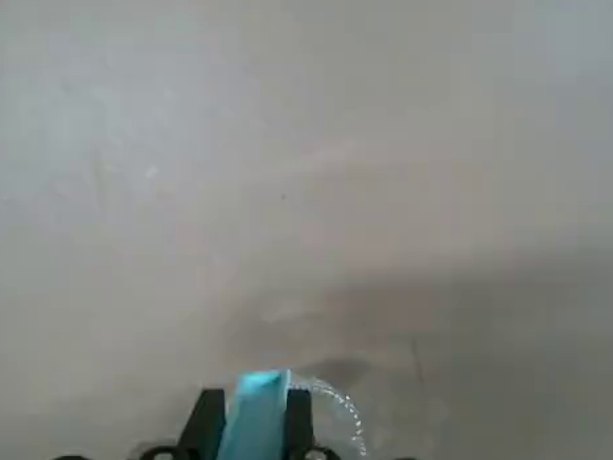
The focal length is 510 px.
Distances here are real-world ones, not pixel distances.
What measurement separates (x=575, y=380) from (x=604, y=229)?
9.0 cm

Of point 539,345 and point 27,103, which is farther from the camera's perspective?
point 539,345

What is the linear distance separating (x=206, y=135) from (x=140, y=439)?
18.6 centimetres

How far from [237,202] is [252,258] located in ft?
0.108

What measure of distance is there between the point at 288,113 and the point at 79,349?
18.4cm

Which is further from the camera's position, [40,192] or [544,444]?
[544,444]

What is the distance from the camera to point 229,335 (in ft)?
0.974

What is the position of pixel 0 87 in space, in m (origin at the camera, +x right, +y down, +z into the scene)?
(-0.172, -0.080, 0.281)

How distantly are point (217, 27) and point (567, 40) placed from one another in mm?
192

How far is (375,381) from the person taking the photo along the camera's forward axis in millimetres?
302

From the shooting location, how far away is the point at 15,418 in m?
0.297

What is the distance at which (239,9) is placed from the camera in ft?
0.928

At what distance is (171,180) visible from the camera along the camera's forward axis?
0.947 ft

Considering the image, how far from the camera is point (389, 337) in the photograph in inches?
11.82

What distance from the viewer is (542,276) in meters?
0.300

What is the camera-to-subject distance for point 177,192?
0.950ft

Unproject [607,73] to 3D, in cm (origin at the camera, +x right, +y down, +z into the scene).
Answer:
(16.6, -8.6, 29.2)

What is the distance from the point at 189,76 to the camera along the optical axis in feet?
0.933

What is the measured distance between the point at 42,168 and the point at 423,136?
0.708ft

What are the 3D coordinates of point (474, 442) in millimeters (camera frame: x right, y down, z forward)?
(101, 128, 307)
